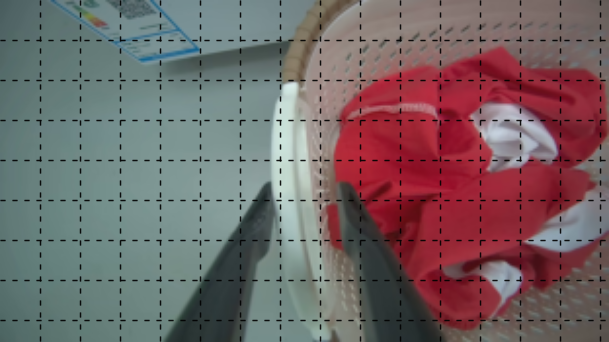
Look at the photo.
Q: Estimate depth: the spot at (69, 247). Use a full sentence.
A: The distance from the camera to the spot at (69, 247) comes out to 10.7 inches.
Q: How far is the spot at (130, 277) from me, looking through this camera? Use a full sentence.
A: The range from the camera to the spot at (130, 277) is 10.2 inches.
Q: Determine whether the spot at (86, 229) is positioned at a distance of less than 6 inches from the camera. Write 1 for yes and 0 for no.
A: 0
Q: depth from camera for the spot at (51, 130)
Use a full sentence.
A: Measured from the camera, the spot at (51, 130) is 11.5 inches away.
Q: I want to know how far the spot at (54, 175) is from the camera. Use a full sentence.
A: Relative to the camera, the spot at (54, 175) sits at a depth of 11.2 inches.
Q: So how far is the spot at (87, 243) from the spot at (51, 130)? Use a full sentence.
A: The distance of the spot at (87, 243) from the spot at (51, 130) is about 6.5 inches.
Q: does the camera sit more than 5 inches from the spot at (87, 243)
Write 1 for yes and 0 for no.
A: 1
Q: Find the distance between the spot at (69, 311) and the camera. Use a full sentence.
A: The depth of the spot at (69, 311) is 10.3 inches.
